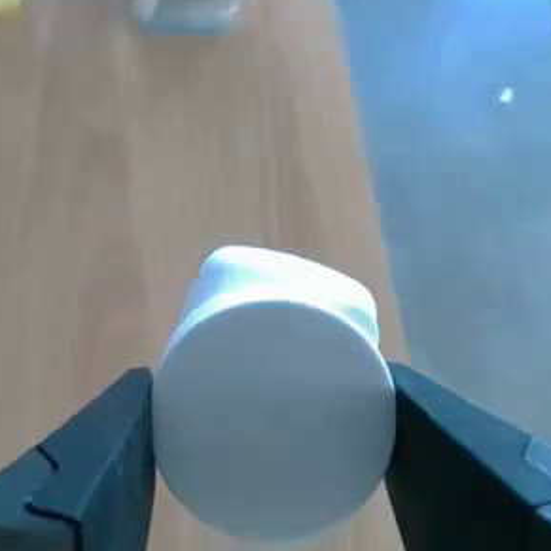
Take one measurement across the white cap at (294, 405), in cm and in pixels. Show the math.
Actual size ~ 3.7 cm
Opposite edges: (161, 361), (392, 438)
Apparent size = sqrt((392 - 161)**2 + (438 - 361)**2) = 243 px
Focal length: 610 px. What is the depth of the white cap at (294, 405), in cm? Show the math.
Depth = focal length * actual size / apparent size = 610 * 3.7 / 243 = 9.3 cm
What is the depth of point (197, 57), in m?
0.288
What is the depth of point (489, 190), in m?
1.539
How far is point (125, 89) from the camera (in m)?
0.276
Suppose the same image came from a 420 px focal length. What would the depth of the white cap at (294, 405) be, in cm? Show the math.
Depth = focal length * actual size / apparent size = 420 * 3.7 / 243 = 6.4 cm
